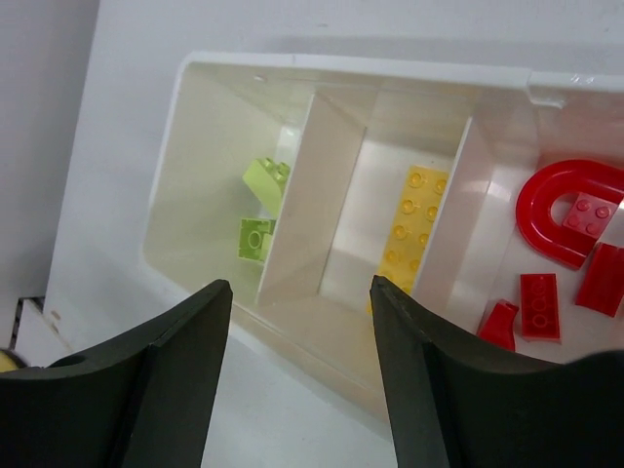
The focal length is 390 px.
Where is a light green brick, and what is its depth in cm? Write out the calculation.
Position in the image: (254, 233)
Edge pixels: (252, 260), (258, 219)
Apparent size = √((258 − 252)² + (260 − 219)²) = 41 px
Physical size ≈ 3.1 cm
Distance = focal length × physical size / apparent size = 390 × 3.1 / 41 = 29.5 cm
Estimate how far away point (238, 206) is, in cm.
29.6
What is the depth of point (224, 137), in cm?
27.0
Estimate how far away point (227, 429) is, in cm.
33.1
